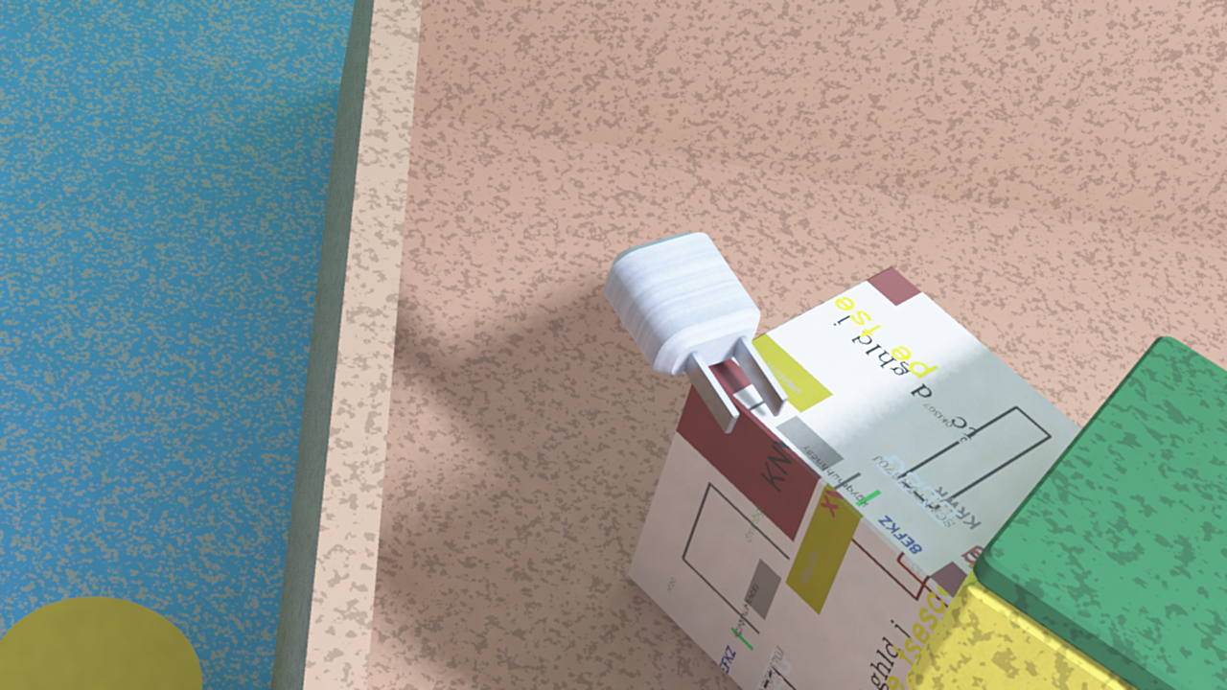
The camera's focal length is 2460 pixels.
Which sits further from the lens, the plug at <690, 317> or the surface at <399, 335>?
The surface at <399, 335>.

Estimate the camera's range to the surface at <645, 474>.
Around 61.0 cm.

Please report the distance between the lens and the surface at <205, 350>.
Around 61.2 cm.

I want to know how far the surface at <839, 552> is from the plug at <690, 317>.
Around 5.9 cm.

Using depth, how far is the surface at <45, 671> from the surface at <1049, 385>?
Around 29.2 cm.

